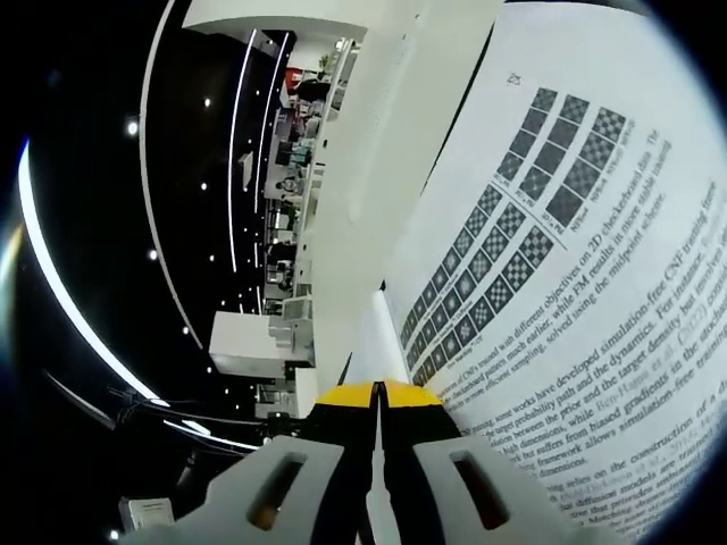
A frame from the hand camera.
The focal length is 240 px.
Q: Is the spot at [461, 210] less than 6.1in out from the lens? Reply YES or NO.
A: YES
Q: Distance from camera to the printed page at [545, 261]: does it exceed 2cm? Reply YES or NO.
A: YES
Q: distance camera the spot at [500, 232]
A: ~6cm
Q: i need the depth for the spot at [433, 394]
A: ~9cm
